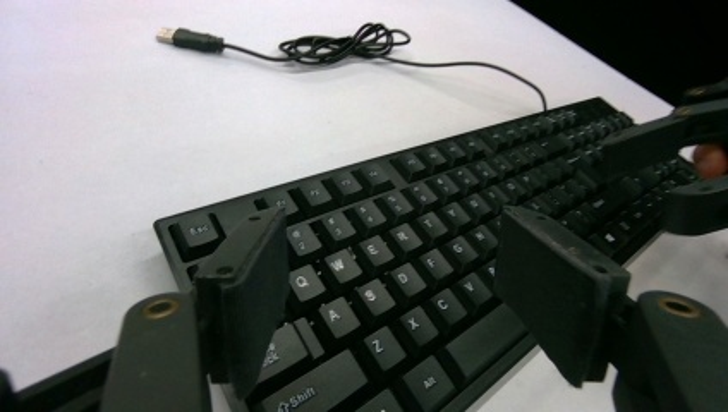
Query: Can you measure pixel 450,328 to the letter keys @ 412,249?
(A) 2.7 centimetres
(B) 1.8 centimetres
(C) 5.9 centimetres
(D) 4.0 centimetres
Result: D
Query: From the camera, how far is the letter keys @ 412,249?
(A) 3.0 centimetres
(B) 9.9 centimetres
(C) 5.4 centimetres
(D) 18.0 centimetres
Result: D
Query: From the camera's viewpoint, is pixel 445,157 closer in than pixel 495,344?
(A) Yes
(B) No
Result: B
Query: Pixel 158,330: more than 3 centimetres from the lens or not?
(A) Yes
(B) No
Result: A
Query: In this picture, how far from the camera is pixel 316,160?
(A) 120.5 centimetres
(B) 40.5 centimetres
(C) 69.8 centimetres
(D) 23.5 centimetres
Result: D
Query: What's the distance to pixel 263,26 from the camera position?
(A) 46.9 centimetres
(B) 33.0 centimetres
(C) 23.2 centimetres
Result: B
